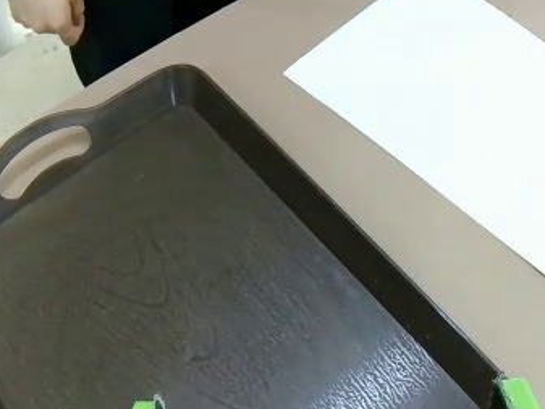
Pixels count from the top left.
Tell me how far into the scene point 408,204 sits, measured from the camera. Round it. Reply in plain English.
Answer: The z-distance from the camera to point 408,204 is 18 in.
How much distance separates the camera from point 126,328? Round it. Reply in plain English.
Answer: The z-distance from the camera to point 126,328 is 15 in.
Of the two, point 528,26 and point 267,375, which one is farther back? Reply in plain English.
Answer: Comparing how far point 528,26 and point 267,375 are from the camera, the farther is point 528,26.
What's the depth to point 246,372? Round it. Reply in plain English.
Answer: Point 246,372 appears at a camera distance of 15 in.
